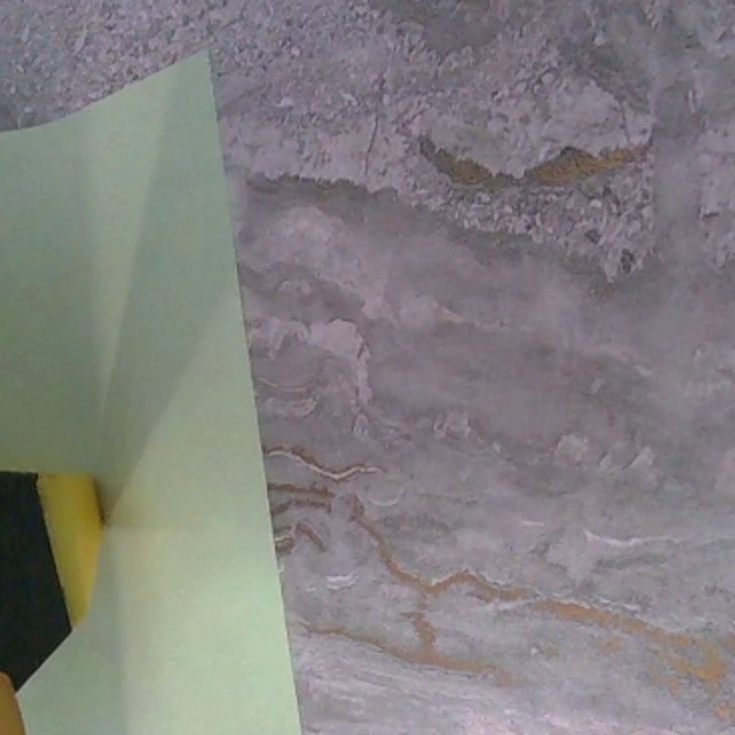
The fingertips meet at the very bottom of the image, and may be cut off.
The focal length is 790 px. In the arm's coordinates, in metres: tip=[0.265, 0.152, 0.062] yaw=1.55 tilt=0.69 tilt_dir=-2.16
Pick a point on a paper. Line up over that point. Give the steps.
Paper: pixel (59, 258)
Going straight down, the gripper lands at: (566, 597)
Gap right in the picture ≈ -0.133 m
Gap up in the picture ≈ 0.066 m
Picture right, in the arm's axes = (cos(yaw), sin(yaw)) = (cos(1.55), sin(1.55)) = (0.021, 1.000)
Picture up, in the arm's axes = (-sin(yaw), cos(yaw)) = (-1.000, 0.021)
Move = gap right × picture right + gap up × picture up = -0.133 × (0.021, 1.000) + 0.066 × (-1.000, 0.021) = (-0.069, -0.132) m
New position = tip + move = (0.265, 0.152) + (-0.069, -0.132) = (0.196, 0.020) m
Distance to move = √((-0.069)² + (-0.132)²) = 0.149 m
Lined up to begin with (within 0.02 m)? 0.149 ≥ 0.02, so no
